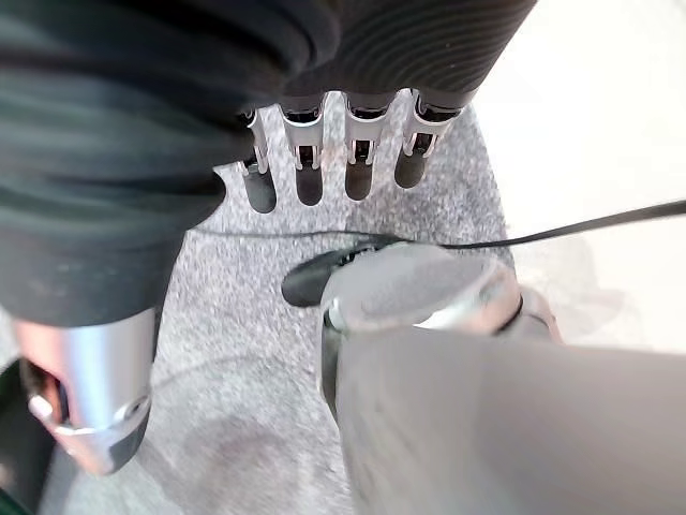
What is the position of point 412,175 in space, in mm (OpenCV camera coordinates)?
(39, -46, 158)

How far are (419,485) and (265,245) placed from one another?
0.450m

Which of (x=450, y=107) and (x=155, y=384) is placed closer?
(x=450, y=107)

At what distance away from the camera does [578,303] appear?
543 millimetres

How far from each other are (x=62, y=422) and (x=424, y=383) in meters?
0.116

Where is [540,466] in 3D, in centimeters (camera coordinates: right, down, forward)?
(5.8, 5.2, 9.4)

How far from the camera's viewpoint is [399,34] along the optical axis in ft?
0.201

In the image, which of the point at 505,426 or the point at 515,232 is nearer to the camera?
the point at 505,426

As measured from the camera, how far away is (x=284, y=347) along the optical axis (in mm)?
546

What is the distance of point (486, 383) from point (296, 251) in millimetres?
417

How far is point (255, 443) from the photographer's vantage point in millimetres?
580

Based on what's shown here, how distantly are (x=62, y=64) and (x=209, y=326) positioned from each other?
547mm

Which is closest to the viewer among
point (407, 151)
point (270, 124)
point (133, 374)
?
point (133, 374)

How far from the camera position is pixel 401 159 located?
0.504 feet

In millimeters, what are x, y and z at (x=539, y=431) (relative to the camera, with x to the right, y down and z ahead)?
(63, 47, 102)

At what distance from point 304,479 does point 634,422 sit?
1.917 feet

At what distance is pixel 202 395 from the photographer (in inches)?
22.34

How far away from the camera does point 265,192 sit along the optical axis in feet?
0.481

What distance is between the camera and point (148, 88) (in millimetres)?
39

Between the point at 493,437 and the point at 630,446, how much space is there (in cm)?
3.8

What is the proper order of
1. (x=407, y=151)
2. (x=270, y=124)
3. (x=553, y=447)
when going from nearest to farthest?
(x=553, y=447)
(x=407, y=151)
(x=270, y=124)

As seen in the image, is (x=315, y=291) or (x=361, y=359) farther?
(x=315, y=291)

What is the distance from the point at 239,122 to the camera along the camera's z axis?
56 millimetres
